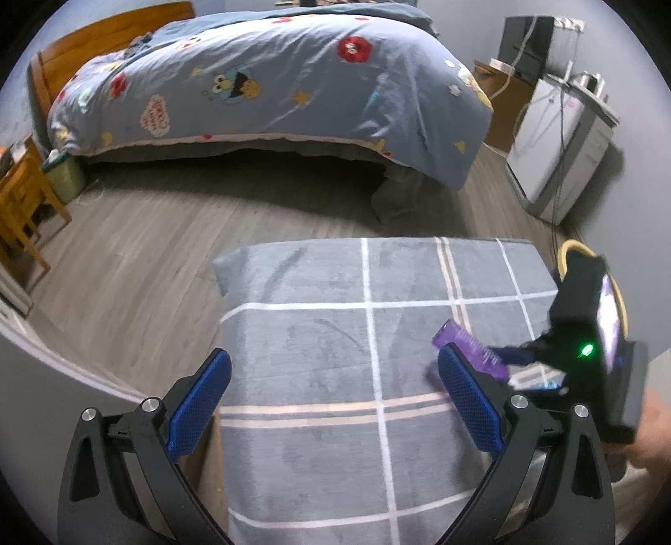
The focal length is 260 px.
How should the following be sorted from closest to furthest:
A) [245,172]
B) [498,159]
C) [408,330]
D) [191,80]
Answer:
1. [408,330]
2. [191,80]
3. [245,172]
4. [498,159]

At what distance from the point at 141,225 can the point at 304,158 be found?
2.046 ft

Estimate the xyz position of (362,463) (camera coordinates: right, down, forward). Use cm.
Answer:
(2.6, 18.2, 20.2)

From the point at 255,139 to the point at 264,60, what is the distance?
0.791 ft

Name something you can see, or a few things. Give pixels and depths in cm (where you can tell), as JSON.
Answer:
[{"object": "purple bottle", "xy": [470, 348], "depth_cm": 21.1}, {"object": "small pale-green bin", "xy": [63, 176]}, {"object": "grey checked blanket", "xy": [319, 336], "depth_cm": 27.8}, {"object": "bed", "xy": [269, 84], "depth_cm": 49.2}]

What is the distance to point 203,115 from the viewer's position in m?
0.569

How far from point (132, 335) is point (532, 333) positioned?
31.22 inches

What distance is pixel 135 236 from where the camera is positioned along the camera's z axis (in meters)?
0.628

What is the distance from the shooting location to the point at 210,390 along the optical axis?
0.288 ft

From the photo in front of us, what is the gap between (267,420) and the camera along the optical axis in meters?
0.219

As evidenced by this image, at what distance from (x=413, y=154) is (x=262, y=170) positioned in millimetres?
531

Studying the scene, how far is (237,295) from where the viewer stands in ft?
0.979

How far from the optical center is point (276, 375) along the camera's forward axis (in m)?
0.247

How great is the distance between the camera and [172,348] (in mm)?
463

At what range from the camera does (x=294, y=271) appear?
0.321 metres

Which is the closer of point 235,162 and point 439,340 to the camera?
point 439,340

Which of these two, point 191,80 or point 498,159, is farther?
point 498,159

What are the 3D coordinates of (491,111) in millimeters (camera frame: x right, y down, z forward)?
(363, -387, 430)
